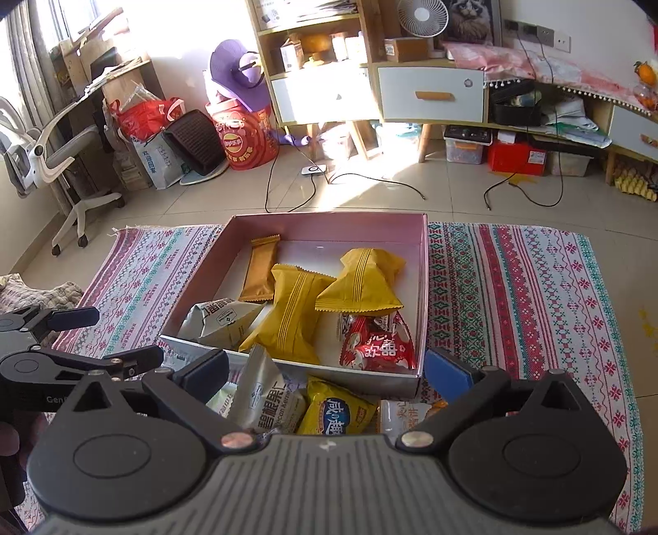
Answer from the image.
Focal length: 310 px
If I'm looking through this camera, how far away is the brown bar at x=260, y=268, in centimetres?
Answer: 36.0
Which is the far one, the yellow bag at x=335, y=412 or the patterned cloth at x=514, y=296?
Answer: patterned cloth
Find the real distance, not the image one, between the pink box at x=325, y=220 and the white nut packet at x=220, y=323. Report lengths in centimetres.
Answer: 17.7
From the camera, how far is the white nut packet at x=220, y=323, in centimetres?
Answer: 27.0
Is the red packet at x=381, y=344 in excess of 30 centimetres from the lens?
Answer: nope
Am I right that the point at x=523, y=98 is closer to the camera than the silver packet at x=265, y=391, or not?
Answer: nope
